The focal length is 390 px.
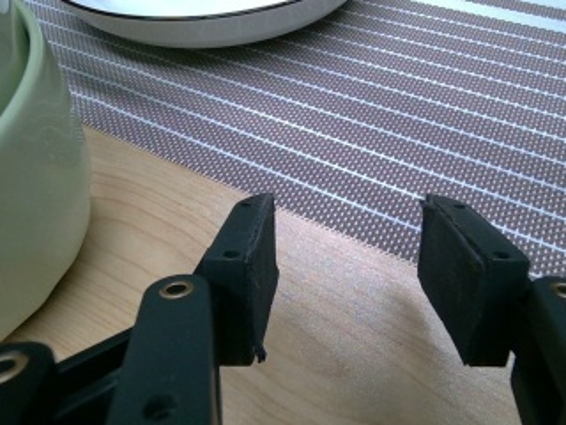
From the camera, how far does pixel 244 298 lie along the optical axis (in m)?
0.075

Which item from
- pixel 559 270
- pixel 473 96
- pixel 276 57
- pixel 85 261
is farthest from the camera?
pixel 276 57

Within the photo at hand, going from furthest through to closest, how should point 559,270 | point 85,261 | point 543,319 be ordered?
1. point 85,261
2. point 559,270
3. point 543,319

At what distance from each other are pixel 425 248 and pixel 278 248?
0.051m

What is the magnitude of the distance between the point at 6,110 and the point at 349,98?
12.4 cm

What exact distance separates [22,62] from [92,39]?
0.146 metres

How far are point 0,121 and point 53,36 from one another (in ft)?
0.576

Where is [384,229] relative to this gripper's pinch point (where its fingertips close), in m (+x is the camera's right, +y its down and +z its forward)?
(0.016, -0.003, 0.017)

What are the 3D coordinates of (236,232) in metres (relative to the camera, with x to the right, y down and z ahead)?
(-0.010, 0.004, 0.083)

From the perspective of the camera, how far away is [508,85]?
16.0cm

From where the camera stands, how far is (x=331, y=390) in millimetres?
103

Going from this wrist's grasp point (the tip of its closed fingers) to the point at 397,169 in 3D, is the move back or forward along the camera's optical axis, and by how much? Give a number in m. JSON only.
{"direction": "forward", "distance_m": 0.031}

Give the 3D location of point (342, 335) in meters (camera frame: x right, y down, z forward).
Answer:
(0.018, 0.036, 0.111)

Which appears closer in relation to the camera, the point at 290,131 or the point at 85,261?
the point at 85,261

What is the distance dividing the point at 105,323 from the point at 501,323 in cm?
11.0

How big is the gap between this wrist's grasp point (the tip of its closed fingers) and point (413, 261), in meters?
0.026

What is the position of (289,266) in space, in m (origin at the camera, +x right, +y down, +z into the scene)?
(0.002, 0.018, 0.126)

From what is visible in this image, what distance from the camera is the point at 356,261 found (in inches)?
4.85

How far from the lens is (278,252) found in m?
0.129

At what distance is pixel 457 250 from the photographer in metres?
0.077

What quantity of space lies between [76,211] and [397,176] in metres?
0.105

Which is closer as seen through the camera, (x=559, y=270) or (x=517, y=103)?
(x=559, y=270)

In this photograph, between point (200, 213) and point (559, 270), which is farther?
point (200, 213)

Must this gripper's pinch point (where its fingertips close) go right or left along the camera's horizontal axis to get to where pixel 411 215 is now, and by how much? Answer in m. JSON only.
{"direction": "right", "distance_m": 0.026}

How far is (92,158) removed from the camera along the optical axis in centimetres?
16.4

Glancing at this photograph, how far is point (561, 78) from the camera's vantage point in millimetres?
159

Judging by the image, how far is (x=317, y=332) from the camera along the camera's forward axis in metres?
0.112
